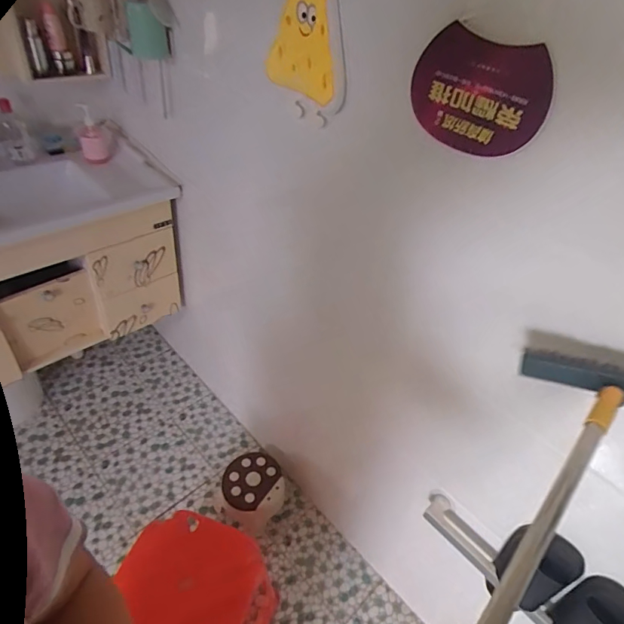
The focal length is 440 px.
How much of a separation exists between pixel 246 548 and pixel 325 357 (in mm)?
772

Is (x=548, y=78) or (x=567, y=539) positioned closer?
(x=548, y=78)

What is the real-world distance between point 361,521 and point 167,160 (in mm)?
1308

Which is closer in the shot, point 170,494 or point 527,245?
point 527,245

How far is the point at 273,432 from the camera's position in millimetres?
1697

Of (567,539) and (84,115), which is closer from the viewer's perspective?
(567,539)

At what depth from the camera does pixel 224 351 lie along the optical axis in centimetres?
181.1

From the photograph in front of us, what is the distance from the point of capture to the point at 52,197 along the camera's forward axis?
126.9cm

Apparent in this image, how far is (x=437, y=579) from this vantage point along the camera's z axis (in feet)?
4.184

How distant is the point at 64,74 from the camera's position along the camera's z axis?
1.284m

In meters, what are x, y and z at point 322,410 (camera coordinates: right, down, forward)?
(0.038, 0.366, 1.645)

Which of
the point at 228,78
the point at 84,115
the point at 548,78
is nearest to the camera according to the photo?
the point at 548,78

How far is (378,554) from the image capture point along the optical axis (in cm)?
139.1

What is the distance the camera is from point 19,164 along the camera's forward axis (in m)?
1.320

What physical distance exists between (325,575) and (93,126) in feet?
5.018

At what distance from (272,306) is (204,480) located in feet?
2.181

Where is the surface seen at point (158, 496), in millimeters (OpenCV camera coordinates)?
(-519, 623, 1494)

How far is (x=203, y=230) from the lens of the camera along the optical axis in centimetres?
155.2

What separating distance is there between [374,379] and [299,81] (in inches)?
40.16

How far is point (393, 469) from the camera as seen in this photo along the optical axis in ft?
4.733

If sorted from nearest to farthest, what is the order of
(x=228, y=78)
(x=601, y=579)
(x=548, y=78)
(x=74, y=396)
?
(x=548, y=78), (x=601, y=579), (x=228, y=78), (x=74, y=396)

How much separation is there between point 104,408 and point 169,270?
2.194 ft

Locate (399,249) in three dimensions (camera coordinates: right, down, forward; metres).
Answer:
(0.263, -0.186, 1.321)
